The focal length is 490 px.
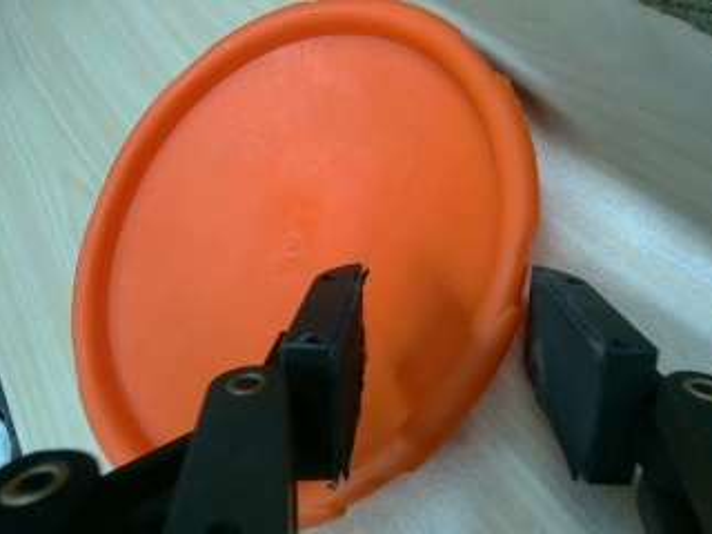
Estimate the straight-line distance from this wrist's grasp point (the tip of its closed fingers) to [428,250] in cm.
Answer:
1.4

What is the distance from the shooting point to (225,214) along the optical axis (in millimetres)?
160

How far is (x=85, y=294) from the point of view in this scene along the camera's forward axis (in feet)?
0.55

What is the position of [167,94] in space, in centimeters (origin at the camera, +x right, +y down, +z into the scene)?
(-6.3, -5.9, 17.0)

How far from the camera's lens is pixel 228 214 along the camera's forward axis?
160mm

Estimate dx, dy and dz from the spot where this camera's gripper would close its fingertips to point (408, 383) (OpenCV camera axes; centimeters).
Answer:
(-0.6, 2.1, 0.3)

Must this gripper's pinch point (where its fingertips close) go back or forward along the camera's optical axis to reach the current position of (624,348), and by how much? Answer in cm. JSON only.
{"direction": "back", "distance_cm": 4.7}

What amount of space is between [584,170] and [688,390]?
70 millimetres

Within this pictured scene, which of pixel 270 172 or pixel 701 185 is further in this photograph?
pixel 270 172

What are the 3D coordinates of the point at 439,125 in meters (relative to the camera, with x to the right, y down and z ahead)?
(0.022, -0.037, 0.125)

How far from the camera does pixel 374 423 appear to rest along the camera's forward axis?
0.11 m

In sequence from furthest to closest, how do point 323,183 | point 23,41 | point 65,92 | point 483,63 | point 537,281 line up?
point 23,41 → point 65,92 → point 323,183 → point 483,63 → point 537,281

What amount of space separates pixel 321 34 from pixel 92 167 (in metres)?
0.13

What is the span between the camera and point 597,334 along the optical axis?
67 mm

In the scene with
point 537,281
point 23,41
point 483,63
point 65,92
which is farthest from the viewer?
point 23,41

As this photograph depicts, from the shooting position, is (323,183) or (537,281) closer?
(537,281)

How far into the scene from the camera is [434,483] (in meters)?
0.11

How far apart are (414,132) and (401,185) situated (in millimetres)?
15

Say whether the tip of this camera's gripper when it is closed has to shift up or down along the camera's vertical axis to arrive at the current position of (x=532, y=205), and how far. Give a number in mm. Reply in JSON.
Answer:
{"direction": "up", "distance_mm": 19}

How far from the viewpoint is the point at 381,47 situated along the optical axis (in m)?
0.14

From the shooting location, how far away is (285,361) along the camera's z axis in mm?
70

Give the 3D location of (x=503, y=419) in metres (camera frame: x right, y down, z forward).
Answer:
(0.035, 0.036, 0.111)

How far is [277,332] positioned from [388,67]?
8.1cm

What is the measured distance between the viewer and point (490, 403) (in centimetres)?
11.3

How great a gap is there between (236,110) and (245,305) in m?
0.07

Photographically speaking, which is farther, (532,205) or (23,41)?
(23,41)

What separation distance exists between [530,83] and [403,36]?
0.122 ft
